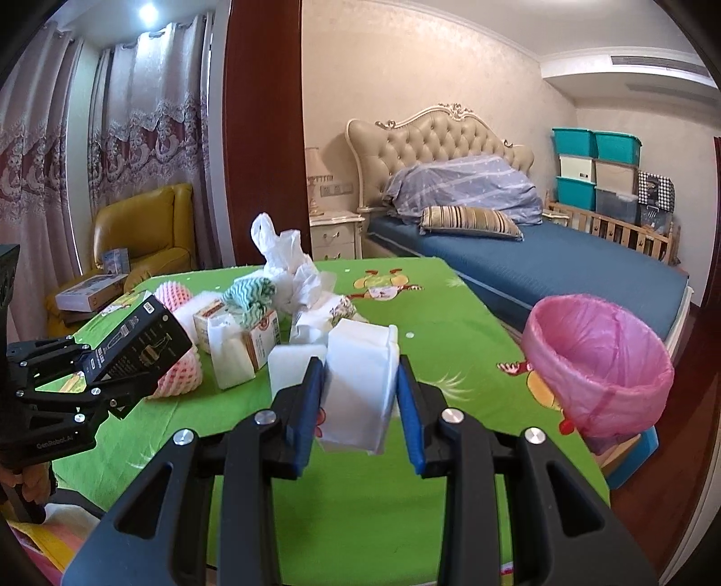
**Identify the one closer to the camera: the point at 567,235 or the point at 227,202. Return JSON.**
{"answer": "point at 227,202"}

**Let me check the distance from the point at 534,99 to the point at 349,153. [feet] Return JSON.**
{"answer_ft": 8.4}

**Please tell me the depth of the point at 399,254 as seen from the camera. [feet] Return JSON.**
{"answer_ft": 5.5}

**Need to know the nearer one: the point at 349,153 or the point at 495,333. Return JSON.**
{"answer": "point at 495,333"}

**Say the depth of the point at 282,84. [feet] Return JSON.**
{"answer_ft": 2.3}

